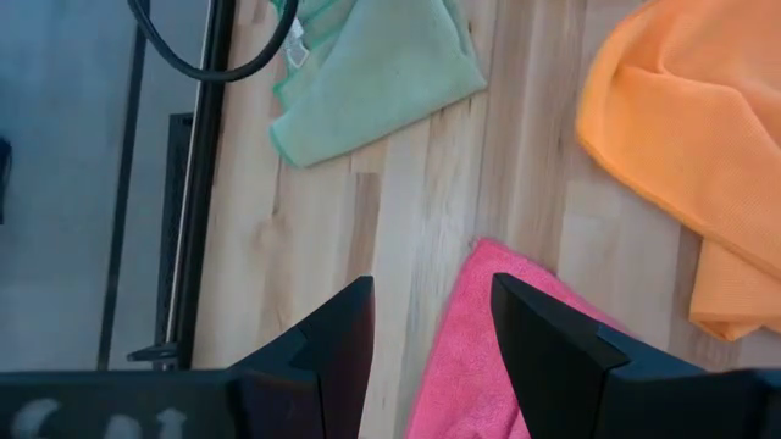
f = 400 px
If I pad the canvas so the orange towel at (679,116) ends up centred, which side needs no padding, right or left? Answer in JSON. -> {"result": "left"}
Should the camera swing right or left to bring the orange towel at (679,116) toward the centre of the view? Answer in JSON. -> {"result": "right"}
